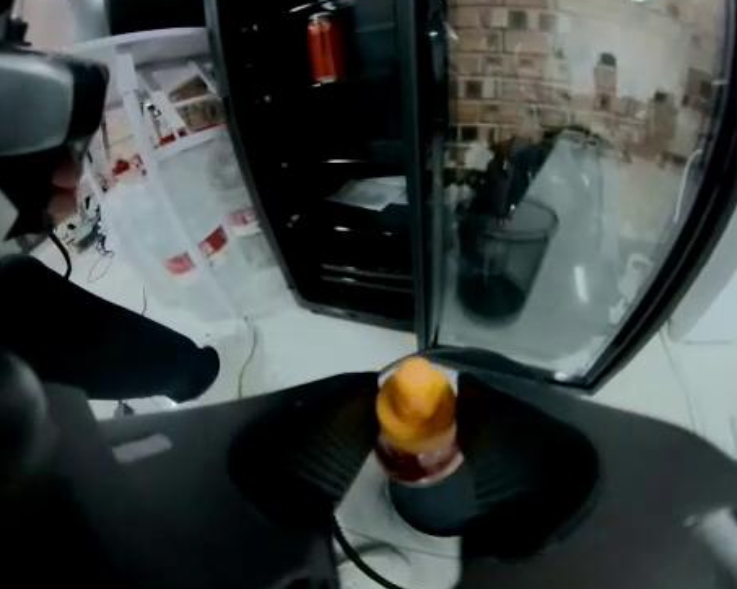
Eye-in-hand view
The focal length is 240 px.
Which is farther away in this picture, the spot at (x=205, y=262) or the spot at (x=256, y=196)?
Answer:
spot at (x=205, y=262)
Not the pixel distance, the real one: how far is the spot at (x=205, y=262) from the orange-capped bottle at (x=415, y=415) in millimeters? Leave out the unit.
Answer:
735
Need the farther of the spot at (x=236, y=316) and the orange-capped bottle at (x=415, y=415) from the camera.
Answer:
spot at (x=236, y=316)
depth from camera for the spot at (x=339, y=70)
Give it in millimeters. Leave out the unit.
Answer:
307
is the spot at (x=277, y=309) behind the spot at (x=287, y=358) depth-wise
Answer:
Yes.
